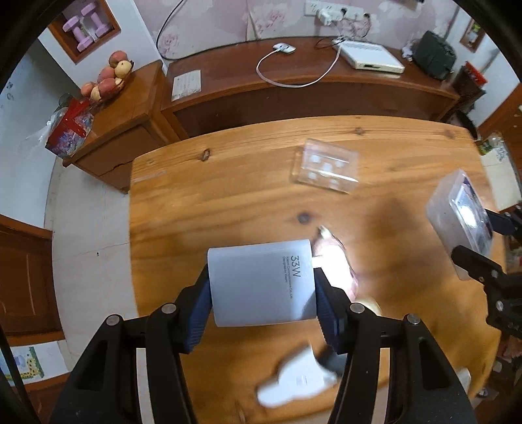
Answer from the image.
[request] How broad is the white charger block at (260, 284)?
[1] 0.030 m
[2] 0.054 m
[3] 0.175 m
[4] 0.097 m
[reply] 2
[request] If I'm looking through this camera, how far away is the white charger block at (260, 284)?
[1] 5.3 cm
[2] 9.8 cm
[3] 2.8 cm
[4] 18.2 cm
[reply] 2
